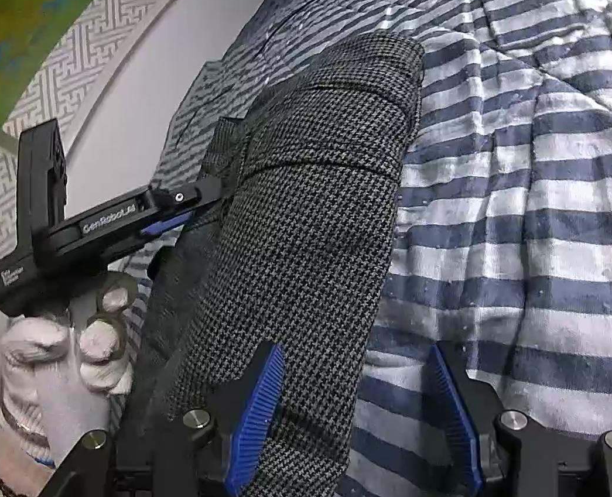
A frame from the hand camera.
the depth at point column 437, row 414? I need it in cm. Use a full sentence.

In this image, the depth of point column 437, row 414 is roughly 10.4 cm.

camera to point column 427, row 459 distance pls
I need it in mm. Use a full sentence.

The estimated depth of point column 427, row 459 from the camera is 100 mm.

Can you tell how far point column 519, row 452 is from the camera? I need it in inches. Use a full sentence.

Along the camera's viewing axis, point column 519, row 452 is 2.2 in out.

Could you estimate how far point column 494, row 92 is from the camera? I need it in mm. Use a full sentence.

The z-distance from the camera to point column 494, row 92 is 131 mm.

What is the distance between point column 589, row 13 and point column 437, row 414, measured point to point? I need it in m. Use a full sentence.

The straight-line distance between point column 589, row 13 and point column 437, row 414 is 0.183 m.

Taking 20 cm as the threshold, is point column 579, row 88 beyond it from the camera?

No.

